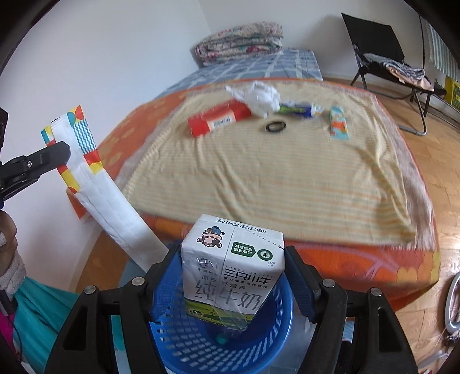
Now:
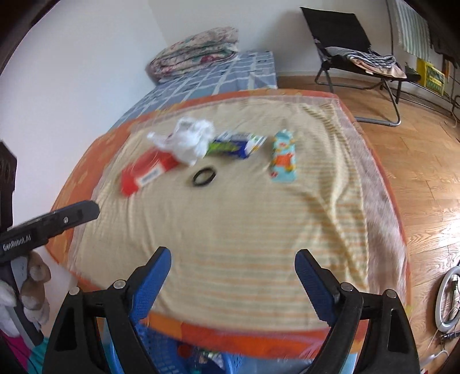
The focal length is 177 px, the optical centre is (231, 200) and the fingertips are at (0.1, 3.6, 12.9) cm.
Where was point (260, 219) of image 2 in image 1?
[326, 159]
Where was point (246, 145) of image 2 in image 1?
[311, 109]
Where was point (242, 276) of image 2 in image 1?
[316, 195]
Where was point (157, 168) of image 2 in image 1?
[230, 116]
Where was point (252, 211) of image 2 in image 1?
[319, 153]
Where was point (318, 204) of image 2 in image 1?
[368, 156]
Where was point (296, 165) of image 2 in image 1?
[348, 130]
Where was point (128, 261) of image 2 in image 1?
[197, 187]
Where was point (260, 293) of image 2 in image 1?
[332, 210]
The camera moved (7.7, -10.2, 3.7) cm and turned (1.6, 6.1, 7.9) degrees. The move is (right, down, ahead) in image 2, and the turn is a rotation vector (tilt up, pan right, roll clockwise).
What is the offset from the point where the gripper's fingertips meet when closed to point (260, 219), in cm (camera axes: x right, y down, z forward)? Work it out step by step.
Same point in image 1: (326, 159)
Lens distortion: too large to triangulate
Depth ≈ 22.8 cm
Right of the camera ≈ 3.7 cm
Down from the camera ≈ 2.6 cm
Offset = (right, down, depth) − fingertips = (3.7, 2.6, 22.8) − (0.1, 3.6, 12.9) = (3.6, -1.0, 9.9) cm
Would the fingertips close on that exact spot? no
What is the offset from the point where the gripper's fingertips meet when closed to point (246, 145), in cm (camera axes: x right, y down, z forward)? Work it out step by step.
Same point in image 1: (311, 109)
Lens distortion: too large to triangulate
Depth ≈ 28.3 cm
Right of the camera ≈ 2.5 cm
Down from the camera ≈ -9.0 cm
Offset = (right, down, depth) − fingertips = (2.5, -9.0, 28.3) − (0.1, 3.6, 12.9) = (2.4, -12.6, 15.4) cm
Would the fingertips close on that exact spot? no
